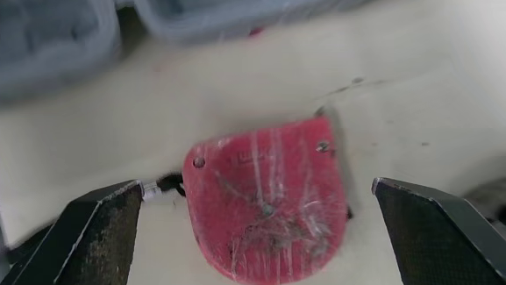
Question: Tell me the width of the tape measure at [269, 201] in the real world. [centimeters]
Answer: 5.2 centimeters

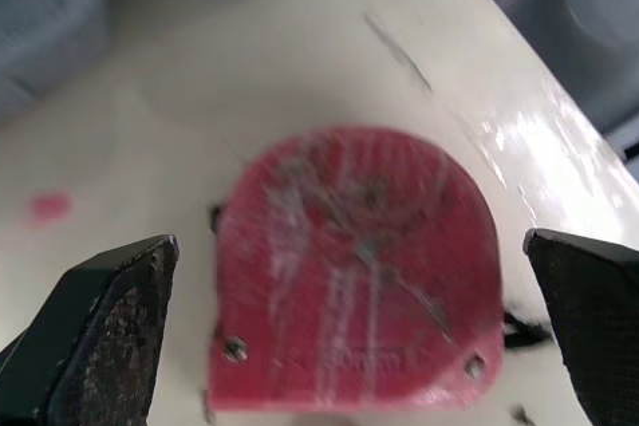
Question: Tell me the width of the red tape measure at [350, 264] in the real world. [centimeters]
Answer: 5.1 centimeters

